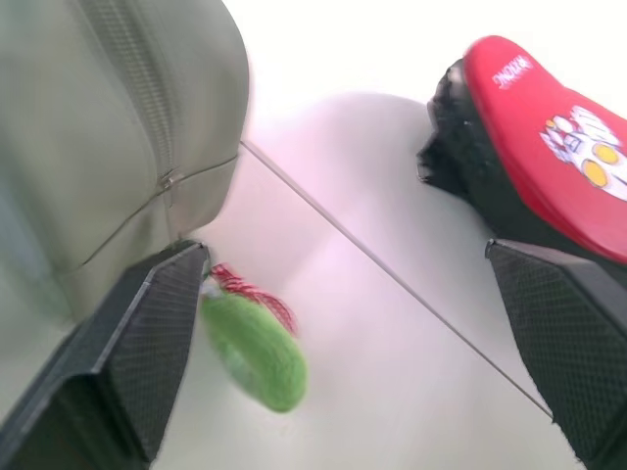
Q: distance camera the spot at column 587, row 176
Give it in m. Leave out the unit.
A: 0.239
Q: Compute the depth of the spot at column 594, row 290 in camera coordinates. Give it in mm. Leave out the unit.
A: 67
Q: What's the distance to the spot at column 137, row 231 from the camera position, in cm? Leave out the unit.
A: 11.7
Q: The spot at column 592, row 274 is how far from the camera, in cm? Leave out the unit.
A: 7.1
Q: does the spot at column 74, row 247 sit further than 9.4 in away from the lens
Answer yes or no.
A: no
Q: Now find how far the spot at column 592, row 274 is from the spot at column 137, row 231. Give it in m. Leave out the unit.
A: 0.115
